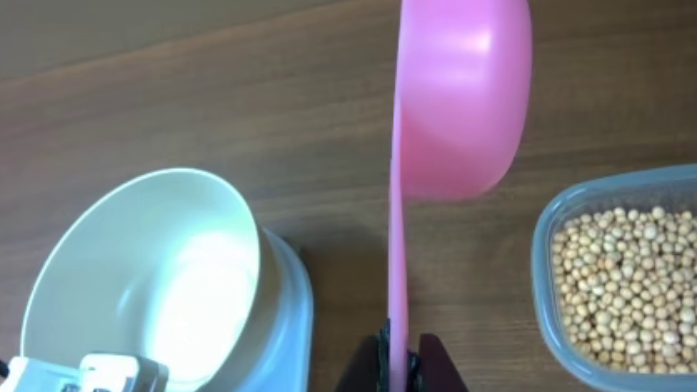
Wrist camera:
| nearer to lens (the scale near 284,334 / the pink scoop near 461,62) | The pink scoop. |
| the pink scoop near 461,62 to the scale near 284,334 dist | 29.7 cm. |
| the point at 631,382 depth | 25.0 cm. |
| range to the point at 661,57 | 39.7 cm. |
